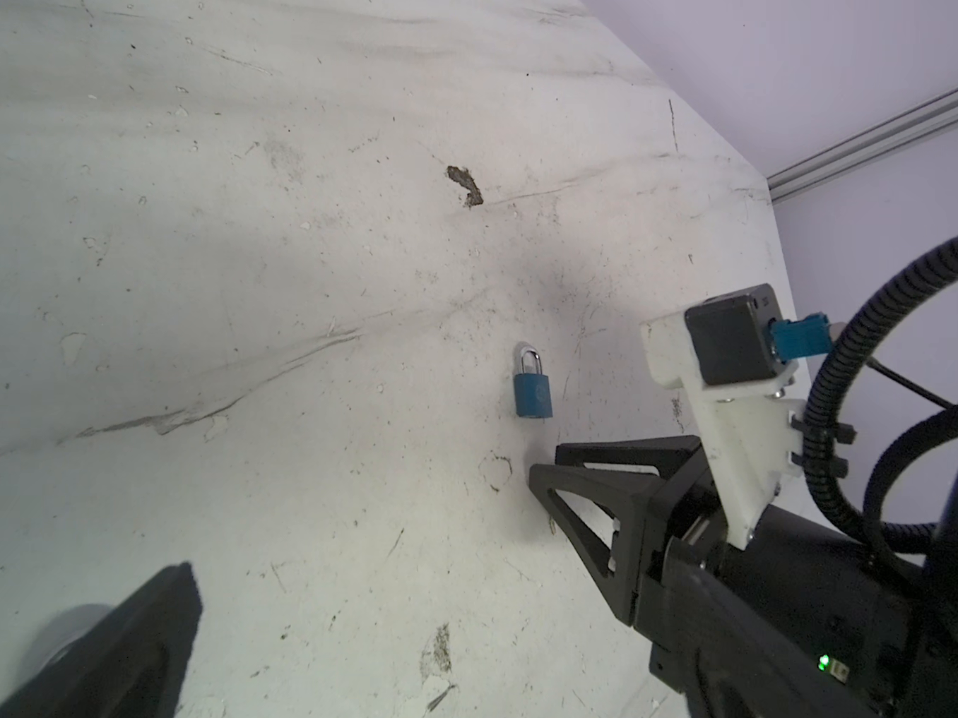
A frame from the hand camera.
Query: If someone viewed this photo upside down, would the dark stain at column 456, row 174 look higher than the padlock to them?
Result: no
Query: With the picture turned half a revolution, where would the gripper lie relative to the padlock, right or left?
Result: right
